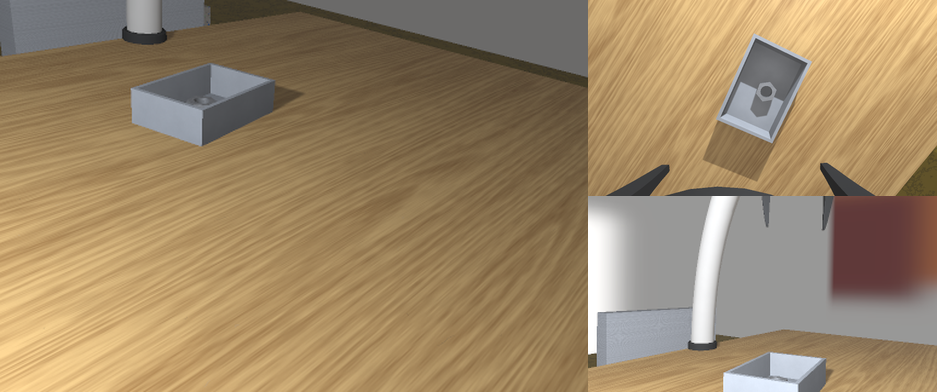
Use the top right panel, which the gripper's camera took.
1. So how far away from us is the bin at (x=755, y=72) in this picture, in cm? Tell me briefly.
41.1 centimetres.
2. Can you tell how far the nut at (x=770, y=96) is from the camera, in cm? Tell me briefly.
39.9 centimetres or so.
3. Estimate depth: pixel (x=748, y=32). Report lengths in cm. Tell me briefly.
Around 40.2 centimetres.
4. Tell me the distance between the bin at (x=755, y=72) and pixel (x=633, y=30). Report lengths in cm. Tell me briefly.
Close to 26.8 centimetres.
